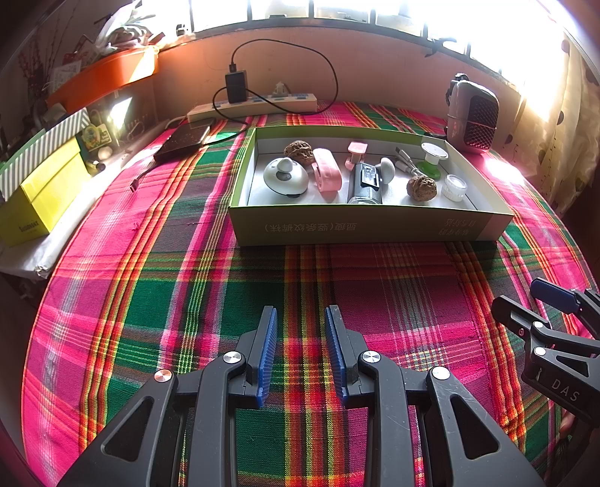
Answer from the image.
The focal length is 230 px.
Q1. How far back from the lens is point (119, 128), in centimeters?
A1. 31.3 centimeters

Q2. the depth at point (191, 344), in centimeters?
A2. 11.7 centimeters

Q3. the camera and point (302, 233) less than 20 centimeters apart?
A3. yes

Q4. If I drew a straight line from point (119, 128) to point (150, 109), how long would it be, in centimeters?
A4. 12.2 centimeters

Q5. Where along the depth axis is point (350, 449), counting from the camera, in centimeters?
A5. 8.1 centimeters

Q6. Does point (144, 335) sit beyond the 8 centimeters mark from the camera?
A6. yes

